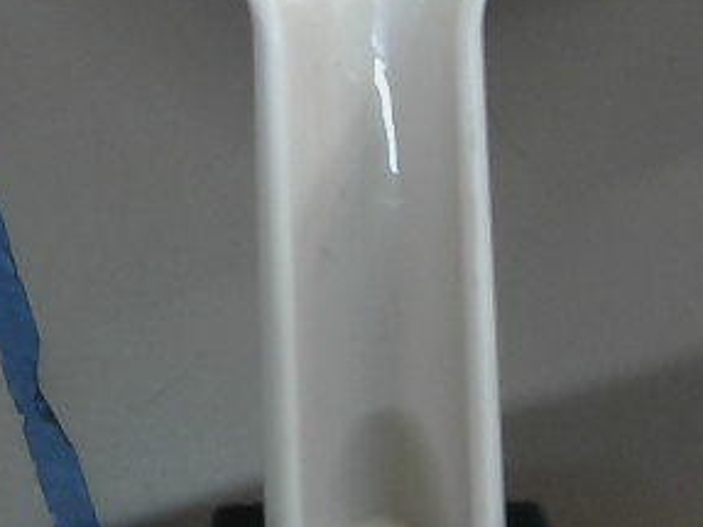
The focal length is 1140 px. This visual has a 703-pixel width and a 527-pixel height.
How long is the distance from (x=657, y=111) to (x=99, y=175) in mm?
117

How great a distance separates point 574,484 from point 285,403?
0.12 metres

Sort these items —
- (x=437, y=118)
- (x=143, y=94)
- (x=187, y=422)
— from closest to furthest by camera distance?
(x=437, y=118)
(x=143, y=94)
(x=187, y=422)

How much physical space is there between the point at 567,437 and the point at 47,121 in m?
0.13

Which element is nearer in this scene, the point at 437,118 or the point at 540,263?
the point at 437,118

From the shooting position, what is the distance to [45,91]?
0.23 m

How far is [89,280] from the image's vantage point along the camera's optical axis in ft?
0.80

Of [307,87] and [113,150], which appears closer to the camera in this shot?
[307,87]

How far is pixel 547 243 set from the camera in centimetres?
24.4

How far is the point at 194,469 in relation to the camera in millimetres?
256

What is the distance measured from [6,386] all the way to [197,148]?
0.07m

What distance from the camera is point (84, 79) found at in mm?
231

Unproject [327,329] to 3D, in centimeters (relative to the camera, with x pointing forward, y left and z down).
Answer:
(15.9, 0.3, 0.9)

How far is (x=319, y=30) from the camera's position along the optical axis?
0.16 m

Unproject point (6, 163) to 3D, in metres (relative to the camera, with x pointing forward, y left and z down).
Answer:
(0.235, 0.073, -0.021)

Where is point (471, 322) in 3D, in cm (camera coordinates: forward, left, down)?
(15.5, -1.6, 0.8)

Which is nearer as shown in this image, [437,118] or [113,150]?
[437,118]

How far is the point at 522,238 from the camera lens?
0.797 ft

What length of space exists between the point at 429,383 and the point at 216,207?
0.09 m

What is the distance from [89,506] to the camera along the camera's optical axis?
258mm

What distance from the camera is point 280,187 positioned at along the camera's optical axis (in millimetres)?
159

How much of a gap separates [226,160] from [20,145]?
0.142 feet

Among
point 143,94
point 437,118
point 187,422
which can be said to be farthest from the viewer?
point 187,422
